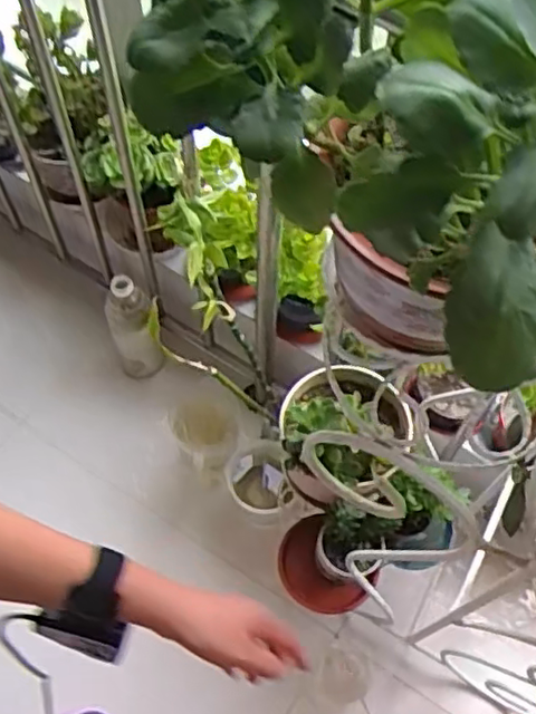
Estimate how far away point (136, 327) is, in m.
1.405
